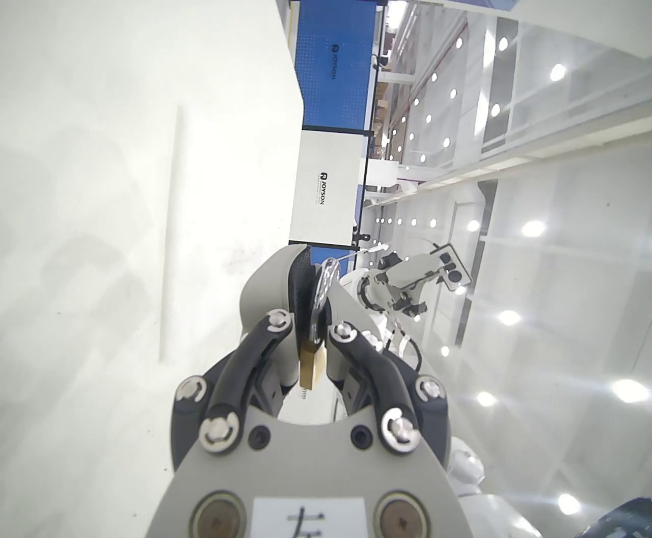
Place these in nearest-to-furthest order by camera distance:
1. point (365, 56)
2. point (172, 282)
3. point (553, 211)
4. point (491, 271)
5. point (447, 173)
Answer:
point (172, 282) → point (365, 56) → point (553, 211) → point (491, 271) → point (447, 173)

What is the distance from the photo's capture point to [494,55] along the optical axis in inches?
190.49

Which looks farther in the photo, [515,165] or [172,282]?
[515,165]

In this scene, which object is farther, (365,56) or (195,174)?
(365,56)

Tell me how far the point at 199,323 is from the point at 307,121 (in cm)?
350.1

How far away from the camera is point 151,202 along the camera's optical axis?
153mm

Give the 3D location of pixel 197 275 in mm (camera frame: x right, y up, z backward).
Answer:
(-111, -6, -226)

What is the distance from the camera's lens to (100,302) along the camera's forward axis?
125mm

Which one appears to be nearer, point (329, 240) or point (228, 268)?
point (228, 268)

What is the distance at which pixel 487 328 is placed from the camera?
19.837 ft

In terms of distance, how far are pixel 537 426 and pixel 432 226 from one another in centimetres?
562.3

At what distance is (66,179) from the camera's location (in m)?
0.10

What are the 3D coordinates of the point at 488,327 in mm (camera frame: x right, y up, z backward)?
(4364, -1463, -6023)

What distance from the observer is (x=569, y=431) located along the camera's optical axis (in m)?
4.24

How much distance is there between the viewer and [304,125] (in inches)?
123.67

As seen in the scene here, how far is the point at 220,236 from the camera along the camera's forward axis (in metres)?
0.26

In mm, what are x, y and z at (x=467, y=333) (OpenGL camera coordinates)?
(4140, -1742, -6522)

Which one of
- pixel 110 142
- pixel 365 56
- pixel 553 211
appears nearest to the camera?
pixel 110 142

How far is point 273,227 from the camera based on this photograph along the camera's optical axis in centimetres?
51.6

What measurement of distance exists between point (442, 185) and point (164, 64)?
27.308 ft

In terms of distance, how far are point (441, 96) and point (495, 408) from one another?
816.7 centimetres

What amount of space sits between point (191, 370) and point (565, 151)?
274.15 inches

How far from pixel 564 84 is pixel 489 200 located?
9.652 ft
